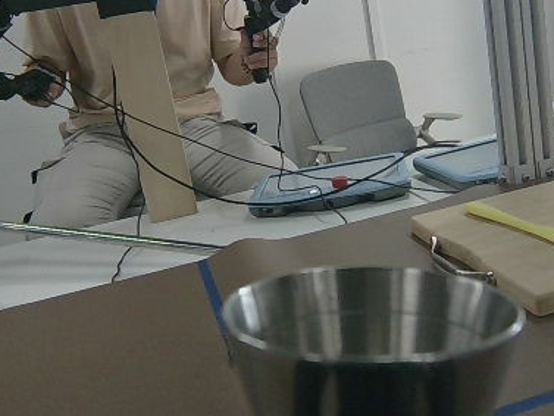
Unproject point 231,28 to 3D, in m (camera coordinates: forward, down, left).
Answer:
(1.772, -0.468, 0.119)

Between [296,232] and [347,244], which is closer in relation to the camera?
[347,244]

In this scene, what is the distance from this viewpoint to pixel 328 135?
2.562 m

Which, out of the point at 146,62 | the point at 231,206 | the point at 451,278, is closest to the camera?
the point at 451,278

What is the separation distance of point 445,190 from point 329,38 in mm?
1643

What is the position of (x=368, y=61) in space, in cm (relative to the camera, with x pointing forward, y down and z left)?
(261.4, -57.0, -35.3)

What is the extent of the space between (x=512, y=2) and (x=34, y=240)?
1034 mm

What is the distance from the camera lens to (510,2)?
0.728 metres

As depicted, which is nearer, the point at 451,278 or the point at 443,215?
the point at 451,278

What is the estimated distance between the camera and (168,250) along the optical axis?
104.9 centimetres

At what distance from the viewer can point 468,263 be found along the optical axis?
23.10 inches

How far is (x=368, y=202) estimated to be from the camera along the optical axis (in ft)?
3.957

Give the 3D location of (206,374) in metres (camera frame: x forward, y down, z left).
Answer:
(0.505, 0.120, 0.051)

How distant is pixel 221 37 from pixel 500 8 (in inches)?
45.26

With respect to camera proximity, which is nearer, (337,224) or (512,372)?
(512,372)

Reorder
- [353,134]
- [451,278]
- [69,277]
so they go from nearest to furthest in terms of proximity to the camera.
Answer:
1. [451,278]
2. [69,277]
3. [353,134]

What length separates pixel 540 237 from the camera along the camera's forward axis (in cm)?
58.1

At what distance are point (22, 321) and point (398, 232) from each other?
382mm

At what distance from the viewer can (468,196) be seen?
2.535 feet

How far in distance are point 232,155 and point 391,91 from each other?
1.241 metres

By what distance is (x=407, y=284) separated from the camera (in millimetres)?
272

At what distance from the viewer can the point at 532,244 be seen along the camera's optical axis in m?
0.571
